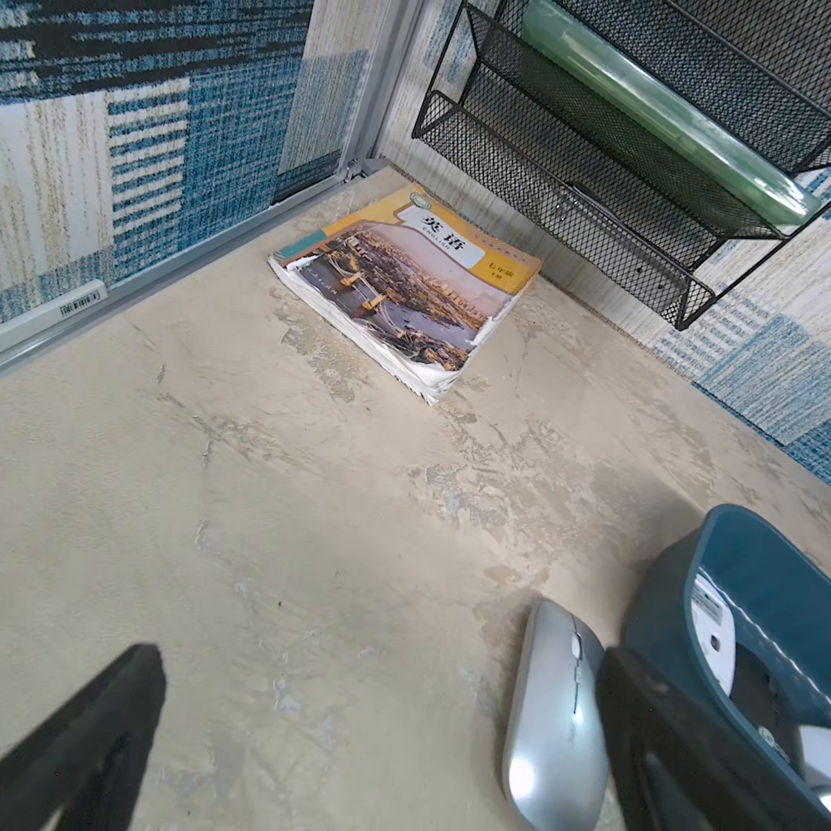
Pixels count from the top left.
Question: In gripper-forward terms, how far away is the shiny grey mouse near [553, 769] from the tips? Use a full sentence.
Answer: The along-axis distance from the fingertips to the shiny grey mouse near [553, 769] works out to 6.4 centimeters.

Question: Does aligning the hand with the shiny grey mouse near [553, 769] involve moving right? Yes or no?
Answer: Yes

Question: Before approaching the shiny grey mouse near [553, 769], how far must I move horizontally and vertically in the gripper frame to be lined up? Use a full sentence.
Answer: To center the shiny grey mouse near [553, 769] on the tool axis, the gripper moves 8.1 centimeters right and 16.2 centimeters down.

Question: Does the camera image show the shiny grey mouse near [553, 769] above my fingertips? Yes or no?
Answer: No.

